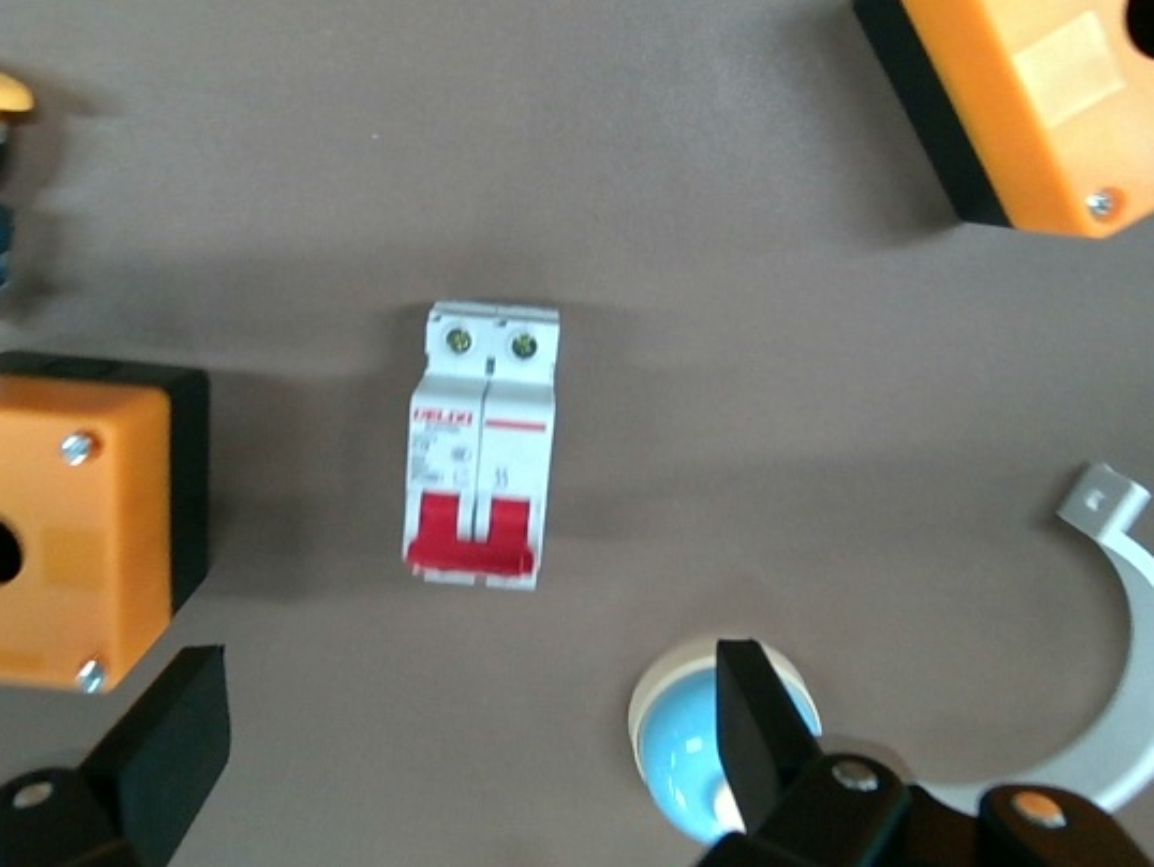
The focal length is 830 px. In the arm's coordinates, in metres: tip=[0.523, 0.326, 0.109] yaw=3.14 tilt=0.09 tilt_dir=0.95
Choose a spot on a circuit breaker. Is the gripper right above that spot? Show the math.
Circuit breaker: at (477, 447)
Spot straight below the gripper: (490, 561)
Gap right in the picture ≈ -0.003 m
Gap up in the picture ≈ 0.028 m
Picture right, in the arm's axes = (cos(yaw), sin(yaw)) = (cos(3.14), sin(3.14)) = (-1.000, 0.002)
Picture up, in the arm's axes = (-sin(yaw), cos(yaw)) = (-0.002, -1.000)
Move = gap right × picture right + gap up × picture up = -0.003 × (-1.000, 0.002) + 0.028 × (-0.002, -1.000) = (0.003, -0.028) m
Goal = tip + move = (0.523, 0.326) + (0.003, -0.028) = (0.526, 0.298) m
Length of the move = √(0.003² + (-0.028)²) = 0.028 m
Lined up (within 0.02 m)? 0.028 ≥ 0.02, so no
